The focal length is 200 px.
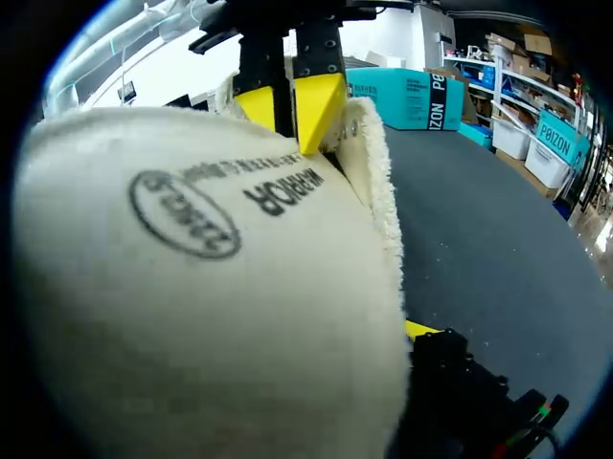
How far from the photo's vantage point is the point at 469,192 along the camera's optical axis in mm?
197

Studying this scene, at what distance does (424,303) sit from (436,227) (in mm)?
80

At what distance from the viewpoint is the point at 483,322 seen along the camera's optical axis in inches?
3.84

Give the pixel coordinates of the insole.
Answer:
(192, 287)

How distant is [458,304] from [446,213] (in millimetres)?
101

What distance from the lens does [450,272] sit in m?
0.130

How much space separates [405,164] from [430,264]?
6.67 inches

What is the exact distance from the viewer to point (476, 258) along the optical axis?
0.437 ft

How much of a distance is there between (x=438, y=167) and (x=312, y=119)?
25.4 cm

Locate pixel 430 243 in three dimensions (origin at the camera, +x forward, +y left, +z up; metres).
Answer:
(0.151, -0.093, 0.000)

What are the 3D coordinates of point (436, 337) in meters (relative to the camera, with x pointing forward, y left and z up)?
(0.064, -0.047, -0.038)

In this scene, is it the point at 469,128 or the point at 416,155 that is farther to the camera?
the point at 469,128

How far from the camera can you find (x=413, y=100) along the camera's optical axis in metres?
0.310

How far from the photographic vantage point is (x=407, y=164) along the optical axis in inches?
9.73

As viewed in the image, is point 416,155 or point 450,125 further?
point 450,125

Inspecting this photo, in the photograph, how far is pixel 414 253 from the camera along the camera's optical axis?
0.478 feet

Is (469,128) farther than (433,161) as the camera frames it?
Yes

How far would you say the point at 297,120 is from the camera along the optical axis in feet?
0.223
